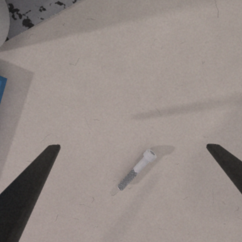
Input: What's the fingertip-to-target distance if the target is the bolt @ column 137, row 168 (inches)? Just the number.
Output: 1.6
